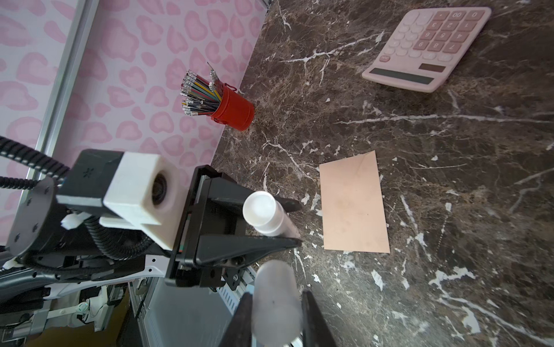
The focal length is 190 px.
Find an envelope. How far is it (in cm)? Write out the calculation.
Position in the image: (355, 223)
Edges: (322, 210), (382, 201)
Apparent span = sqrt((382 - 322)^2 + (210 - 201)^2) = 61 px
Actual span: about 10.9 cm
Distance from the camera = focal length * actual span / apparent span = 190 * 10.9 / 61 = 34.0 cm
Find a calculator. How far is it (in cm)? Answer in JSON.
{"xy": [433, 35], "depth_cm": 30.8}
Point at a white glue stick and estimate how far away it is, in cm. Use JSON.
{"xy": [264, 213], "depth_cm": 12.8}
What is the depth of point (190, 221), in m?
0.167
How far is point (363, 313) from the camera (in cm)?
31.4
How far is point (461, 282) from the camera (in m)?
0.252
